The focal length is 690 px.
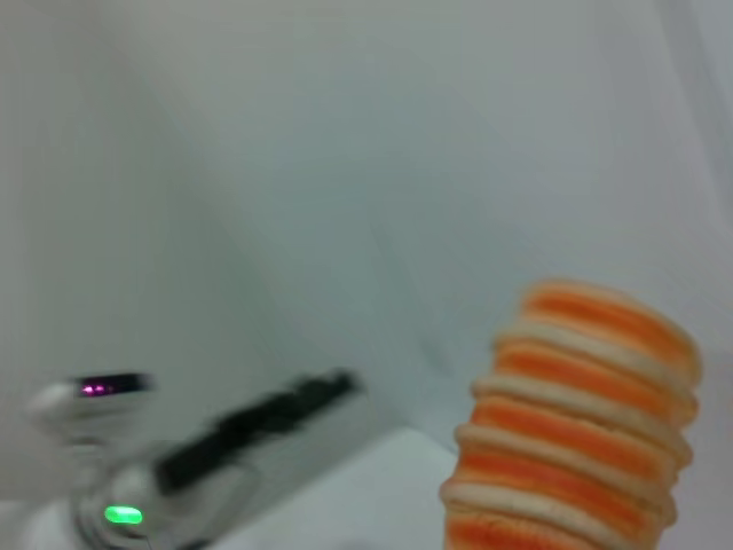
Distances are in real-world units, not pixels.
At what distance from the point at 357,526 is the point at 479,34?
48.1 centimetres

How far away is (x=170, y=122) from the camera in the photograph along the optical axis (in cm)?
95.3

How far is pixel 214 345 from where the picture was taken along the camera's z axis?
1.03 metres

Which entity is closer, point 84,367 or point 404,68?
point 404,68

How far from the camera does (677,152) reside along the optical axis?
0.42m

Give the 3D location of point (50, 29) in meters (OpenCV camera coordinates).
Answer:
(-0.396, -0.303, 0.858)

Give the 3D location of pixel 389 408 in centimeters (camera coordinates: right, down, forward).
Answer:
(2.0, 16.6, 87.1)

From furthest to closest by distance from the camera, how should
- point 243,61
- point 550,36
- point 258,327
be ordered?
point 258,327 → point 243,61 → point 550,36

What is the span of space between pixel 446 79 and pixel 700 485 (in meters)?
0.36

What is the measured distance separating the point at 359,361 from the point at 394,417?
0.08 metres

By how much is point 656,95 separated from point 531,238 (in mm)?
158

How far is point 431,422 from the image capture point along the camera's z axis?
31.88 inches

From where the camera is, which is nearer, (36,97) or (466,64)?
(466,64)

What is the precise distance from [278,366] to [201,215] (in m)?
0.26

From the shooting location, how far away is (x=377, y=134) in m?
0.64

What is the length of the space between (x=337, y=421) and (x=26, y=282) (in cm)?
44.3

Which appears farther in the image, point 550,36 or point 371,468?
point 371,468

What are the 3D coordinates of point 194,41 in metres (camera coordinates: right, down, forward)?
(-0.209, -0.273, 0.812)

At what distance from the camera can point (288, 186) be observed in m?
0.81

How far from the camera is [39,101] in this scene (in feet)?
2.86

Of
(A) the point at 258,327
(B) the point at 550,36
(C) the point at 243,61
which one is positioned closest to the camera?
(B) the point at 550,36

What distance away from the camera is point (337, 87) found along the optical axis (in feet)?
2.15

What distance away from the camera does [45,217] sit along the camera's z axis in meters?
0.90
